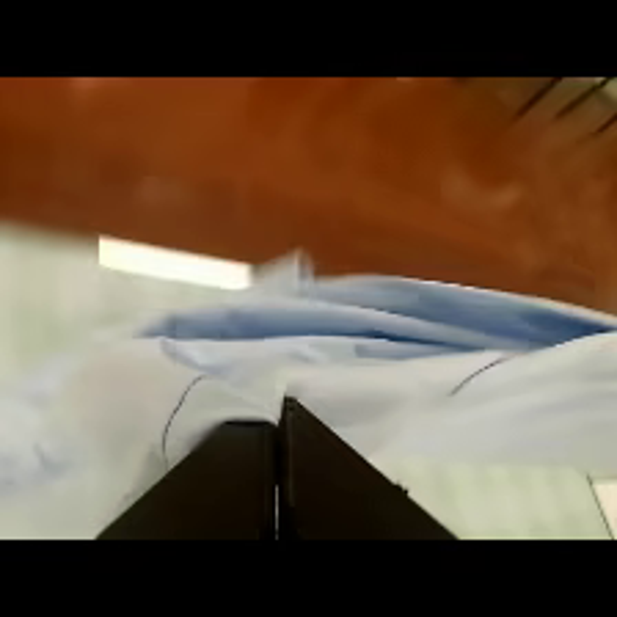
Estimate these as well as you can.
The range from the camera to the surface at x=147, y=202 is 70.1 cm.
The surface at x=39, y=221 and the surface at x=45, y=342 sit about 12.6 cm from each other.
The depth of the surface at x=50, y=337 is 57.1 cm.
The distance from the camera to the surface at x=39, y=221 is 61.8 cm.
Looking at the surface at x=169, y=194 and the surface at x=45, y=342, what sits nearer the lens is the surface at x=45, y=342.
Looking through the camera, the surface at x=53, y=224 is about 62.5 cm away.
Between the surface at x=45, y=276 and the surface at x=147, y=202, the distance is 15.3 cm.
